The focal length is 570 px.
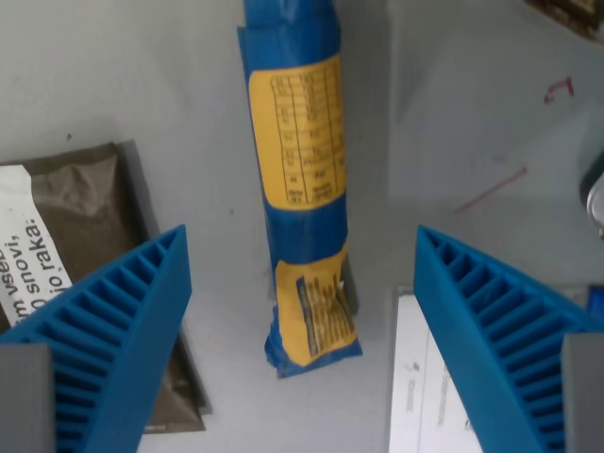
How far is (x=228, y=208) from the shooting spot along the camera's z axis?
24.0 centimetres

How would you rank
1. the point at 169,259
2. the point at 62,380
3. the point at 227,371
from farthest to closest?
the point at 227,371 → the point at 169,259 → the point at 62,380

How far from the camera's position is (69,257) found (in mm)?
242

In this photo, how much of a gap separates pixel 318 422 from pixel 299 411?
11 millimetres

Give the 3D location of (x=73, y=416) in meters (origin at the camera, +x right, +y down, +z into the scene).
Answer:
(-0.037, 0.030, 0.093)

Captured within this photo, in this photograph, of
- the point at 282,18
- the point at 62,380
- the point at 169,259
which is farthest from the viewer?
the point at 282,18

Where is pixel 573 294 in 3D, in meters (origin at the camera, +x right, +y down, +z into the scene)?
(0.118, 0.027, 0.252)

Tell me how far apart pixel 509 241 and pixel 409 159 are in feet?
0.19

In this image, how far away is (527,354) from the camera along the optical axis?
10.2 cm

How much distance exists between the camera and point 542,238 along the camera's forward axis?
0.24 m

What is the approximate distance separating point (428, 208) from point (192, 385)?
0.463ft

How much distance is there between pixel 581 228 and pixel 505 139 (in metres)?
0.05

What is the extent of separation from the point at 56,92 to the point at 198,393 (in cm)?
15.1

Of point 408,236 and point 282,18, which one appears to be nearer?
point 282,18

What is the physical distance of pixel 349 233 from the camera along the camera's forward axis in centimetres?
24.3

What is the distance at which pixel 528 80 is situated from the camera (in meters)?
0.21

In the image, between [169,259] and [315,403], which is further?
[315,403]

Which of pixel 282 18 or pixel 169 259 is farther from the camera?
pixel 282 18

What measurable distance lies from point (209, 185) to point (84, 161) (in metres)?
0.05

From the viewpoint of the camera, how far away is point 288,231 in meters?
0.21

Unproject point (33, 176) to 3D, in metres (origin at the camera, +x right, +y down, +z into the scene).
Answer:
(-0.108, -0.022, 0.230)

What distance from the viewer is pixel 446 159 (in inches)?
9.00

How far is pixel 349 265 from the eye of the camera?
0.25 m
